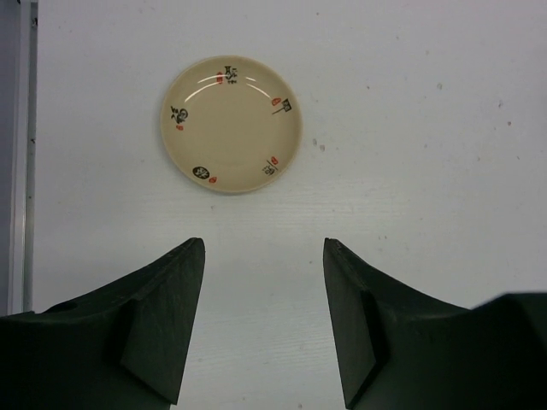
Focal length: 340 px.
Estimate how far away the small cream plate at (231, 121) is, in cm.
35.7
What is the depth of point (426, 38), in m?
0.421
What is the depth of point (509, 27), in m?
0.443
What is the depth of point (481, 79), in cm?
42.8
